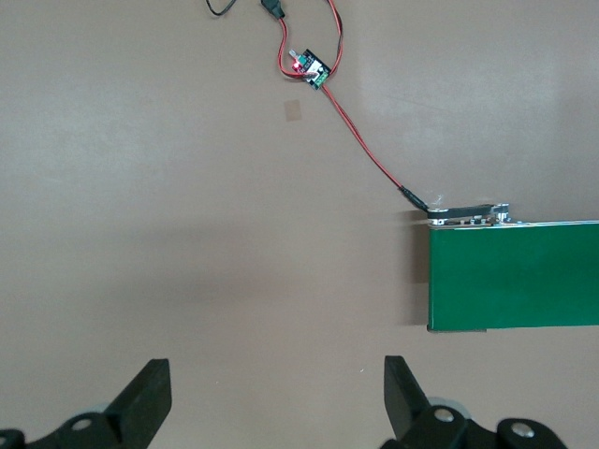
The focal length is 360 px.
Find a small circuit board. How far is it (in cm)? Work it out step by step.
Pixel: (306, 63)
Edges: (291, 51), (324, 81)
Size in pixels = √((324 − 291)² + (81 − 51)²) = 45 px
Physical size ≈ 6.5 cm
Distance from the camera = focal length × physical size / size in pixels = 360 × 6.5 / 45 = 52.0 cm
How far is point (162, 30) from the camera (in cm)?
53.0
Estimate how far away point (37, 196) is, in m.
0.582
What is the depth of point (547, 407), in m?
0.608
